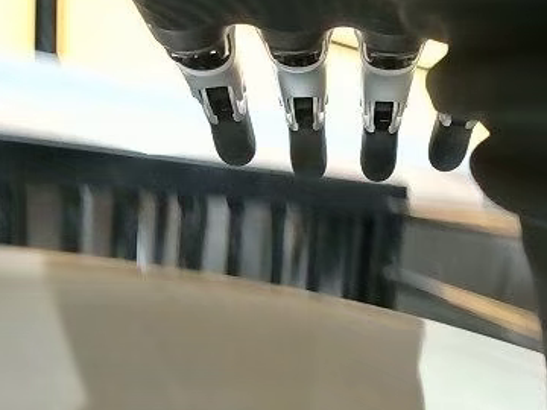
Give me the range from the camera to the surface at (406, 14). Measure in m. No need to be exact.
The camera is 0.06 meters from the surface at (406, 14).
The surface at (283, 9) to the surface at (459, 82), how far, in m? No need to be exact.
Approximately 0.03 meters.
is the surface at (494, 187) behind the surface at (166, 11) depth-wise
Nope.
How far is the surface at (350, 2) from where the picture was taken, in m? No need to be exact.
That's 0.08 meters.
For this image, determine the depth of the surface at (441, 61). Measure in m. No need to be exact.
0.07 meters from the camera.
From this vantage point, how far off is the surface at (283, 9), in m? No need to be exact.
0.08 meters from the camera.
